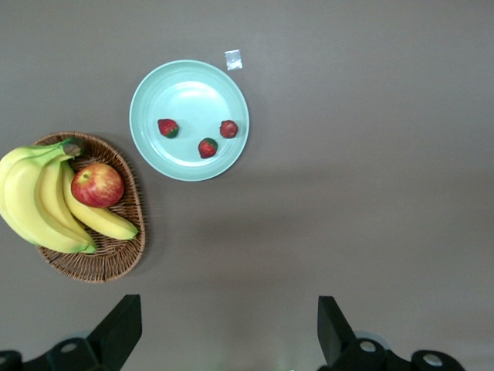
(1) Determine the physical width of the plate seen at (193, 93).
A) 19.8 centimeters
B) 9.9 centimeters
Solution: A
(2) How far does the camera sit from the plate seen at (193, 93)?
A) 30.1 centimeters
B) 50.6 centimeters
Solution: B
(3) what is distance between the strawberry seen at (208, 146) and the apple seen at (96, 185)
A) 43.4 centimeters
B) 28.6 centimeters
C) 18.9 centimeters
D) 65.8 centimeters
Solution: C
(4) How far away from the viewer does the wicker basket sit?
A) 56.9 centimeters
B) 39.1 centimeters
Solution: A
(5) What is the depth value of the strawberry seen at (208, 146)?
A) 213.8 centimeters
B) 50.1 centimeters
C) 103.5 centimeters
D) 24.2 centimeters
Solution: B
